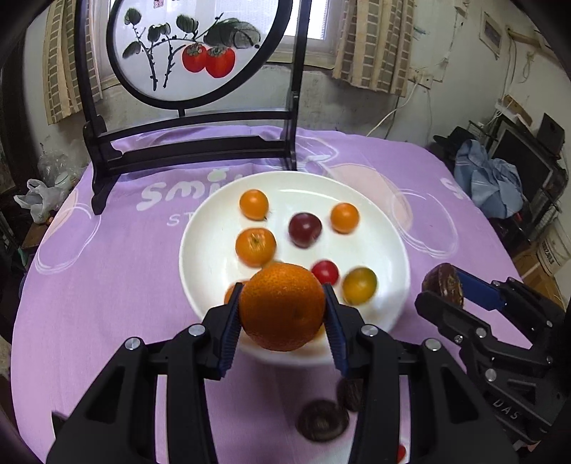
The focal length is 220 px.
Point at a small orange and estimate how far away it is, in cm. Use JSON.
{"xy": [343, 213], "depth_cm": 26.2}
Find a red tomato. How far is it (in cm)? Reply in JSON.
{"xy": [221, 58], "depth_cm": 20.1}
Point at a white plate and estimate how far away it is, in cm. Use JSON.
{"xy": [209, 263], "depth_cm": 23.0}
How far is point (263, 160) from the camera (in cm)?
37.2
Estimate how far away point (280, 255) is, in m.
0.25
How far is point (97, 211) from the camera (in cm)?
27.5
